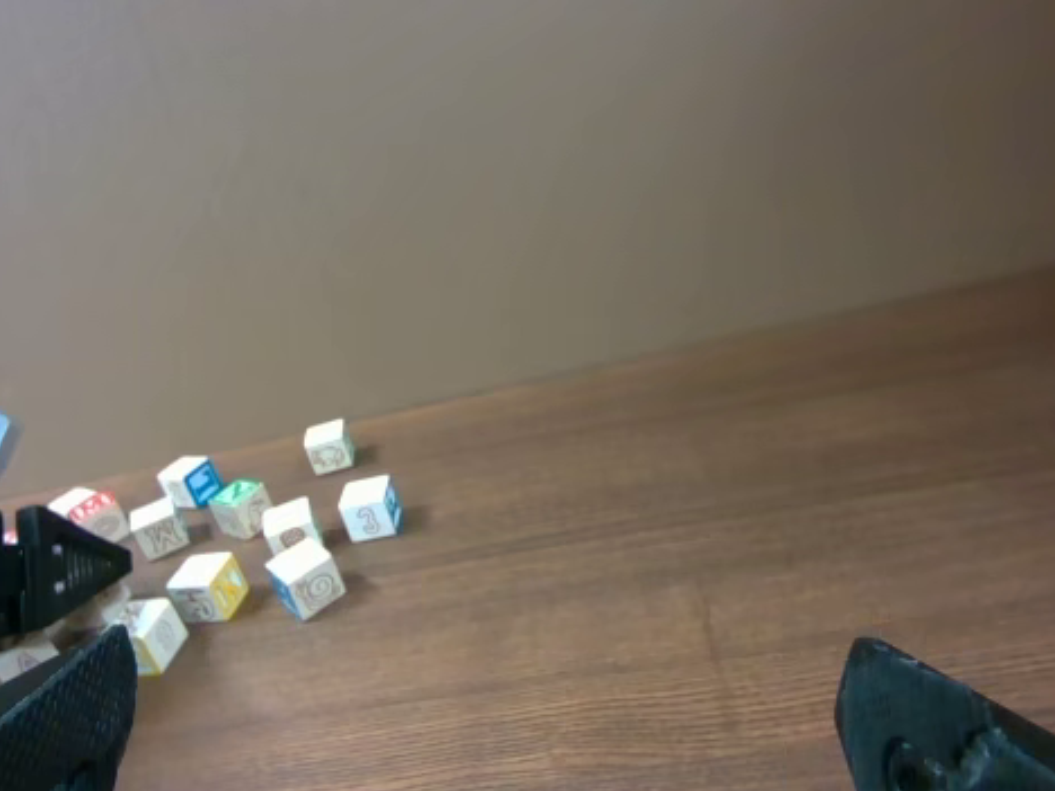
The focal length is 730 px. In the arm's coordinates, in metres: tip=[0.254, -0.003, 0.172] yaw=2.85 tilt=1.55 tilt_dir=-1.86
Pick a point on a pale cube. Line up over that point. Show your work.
Pale cube: at (240, 503)
Spot straight below the gripper: below the image
Offset right in the image ≈ -0.213 m
Offset up in the image ≈ 0.348 m
Image right, in the arm's axes = (cos(yaw), sin(yaw)) = (cos(2.85), sin(2.85)) = (-0.958, 0.287)
Image up, in the arm's axes = (-sin(yaw), cos(yaw)) = (-0.287, -0.958)
Move = offset right × image right + offset up × image up = -0.213 × (-0.958, 0.287) + 0.348 × (-0.287, -0.958) = (0.104, -0.395) m
Target = tip + move = (0.254, -0.003) + (0.104, -0.395) = (0.358, -0.398) m
Length of the move = √(0.104² + (-0.395)²) = 0.408 m
Lined up before moving (within 0.02 m)? 0.408 ≥ 0.02, so no
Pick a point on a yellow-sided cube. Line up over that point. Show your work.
Yellow-sided cube: at (210, 584)
Spot straight below the gripper: below the image
Offset right in the image ≈ -0.203 m
Offset up in the image ≈ 0.261 m
Image right, in the arm's axes = (cos(yaw), sin(yaw)) = (cos(2.85), sin(2.85)) = (-0.958, 0.287)
Image up, in the arm's axes = (-sin(yaw), cos(yaw)) = (-0.287, -0.958)
Move = offset right × image right + offset up × image up = -0.203 × (-0.958, 0.287) + 0.261 × (-0.287, -0.958) = (0.120, -0.308) m
Target = tip + move = (0.254, -0.003) + (0.120, -0.308) = (0.374, -0.311) m
Length of the move = √(0.120² + (-0.308)²) = 0.331 m
Lined up before moving (within 0.02 m)? 0.331 ≥ 0.02, so no
